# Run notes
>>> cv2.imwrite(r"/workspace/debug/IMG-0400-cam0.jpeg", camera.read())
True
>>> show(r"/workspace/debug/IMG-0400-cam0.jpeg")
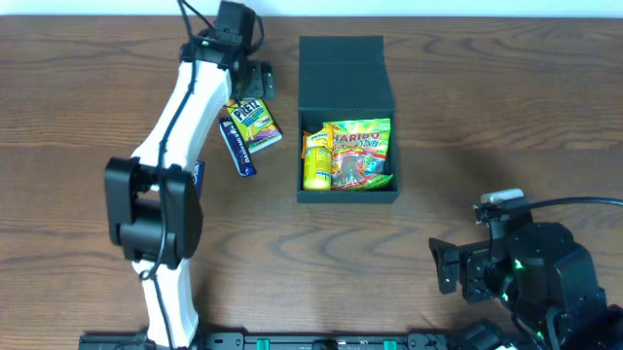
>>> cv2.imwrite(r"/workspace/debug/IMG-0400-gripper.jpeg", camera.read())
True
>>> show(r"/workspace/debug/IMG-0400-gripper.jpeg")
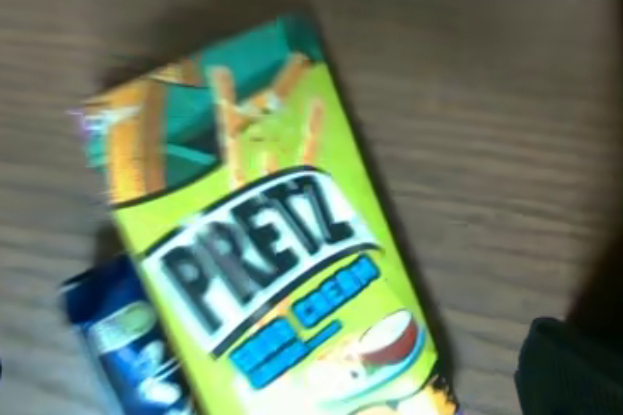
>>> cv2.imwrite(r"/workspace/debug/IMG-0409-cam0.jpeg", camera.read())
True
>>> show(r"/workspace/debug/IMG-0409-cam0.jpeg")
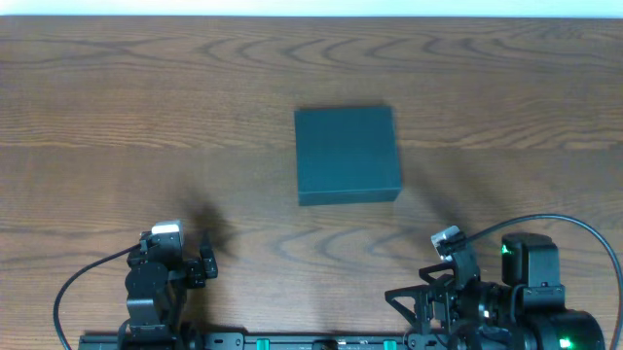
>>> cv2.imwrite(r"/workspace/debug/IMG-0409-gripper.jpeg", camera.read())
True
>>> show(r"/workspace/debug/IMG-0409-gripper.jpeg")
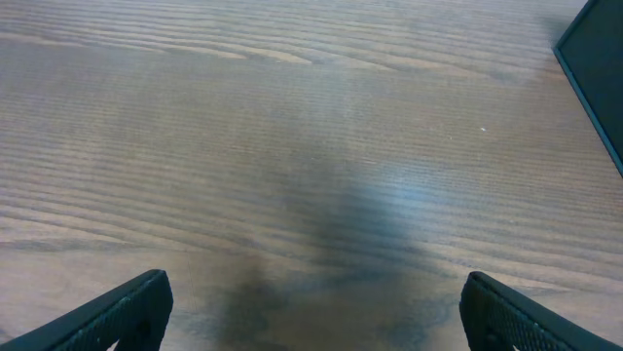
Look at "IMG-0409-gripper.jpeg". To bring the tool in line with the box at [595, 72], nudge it right.
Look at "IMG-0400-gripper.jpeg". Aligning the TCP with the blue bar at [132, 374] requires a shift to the left.
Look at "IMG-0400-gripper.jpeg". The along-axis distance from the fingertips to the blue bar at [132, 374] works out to 5.6 cm.
